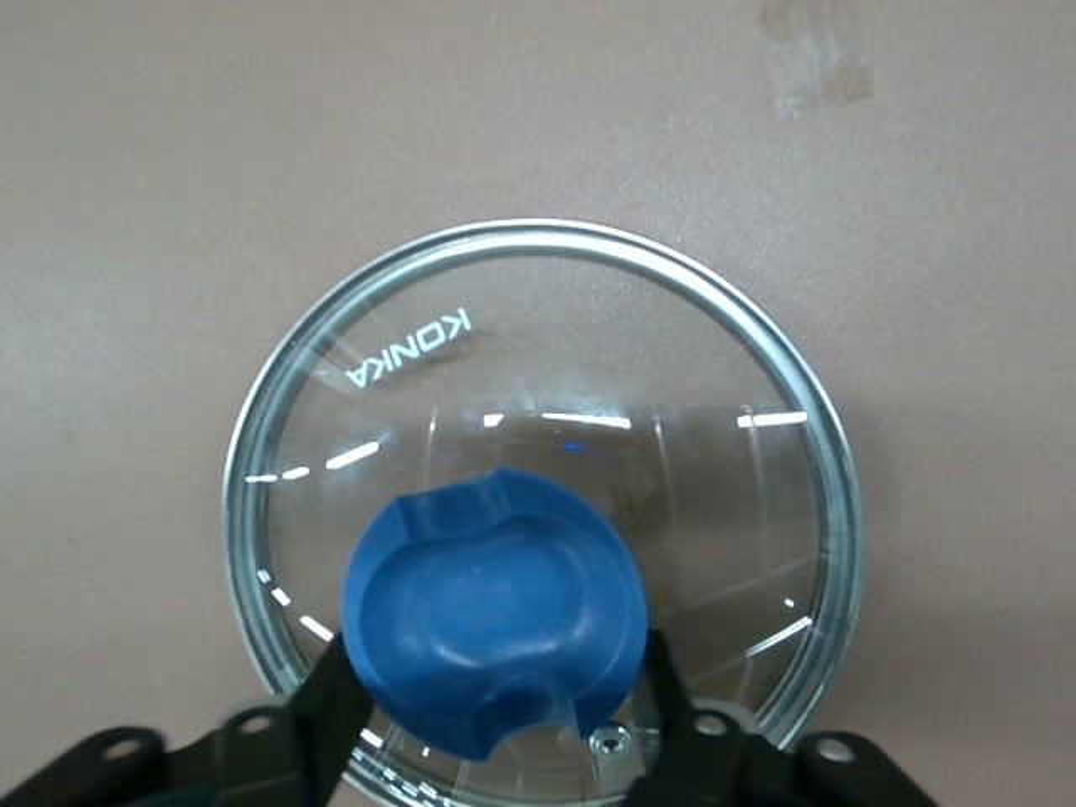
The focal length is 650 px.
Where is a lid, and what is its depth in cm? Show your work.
Position in the image: (574, 353)
Endpoints: (234, 436), (858, 502)
Span in pixels = sqrt((858 - 234)^2 + (502 - 436)^2) = 627 px
Real span: about 16.9 cm
Depth = focal length * real span / span in pixels = 650 * 16.9 / 627 = 17.5 cm
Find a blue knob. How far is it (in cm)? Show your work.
Position in the image: (495, 604)
Endpoints: (347, 647), (639, 580)
Span in pixels = sqrt((639 - 347)^2 + (647 - 580)^2) = 300 px
Real span: about 6.0 cm
Depth = focal length * real span / span in pixels = 650 * 6.0 / 300 = 13.0 cm
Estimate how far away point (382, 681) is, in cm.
13.0
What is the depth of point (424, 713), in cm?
13.0
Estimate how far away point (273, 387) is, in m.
0.18
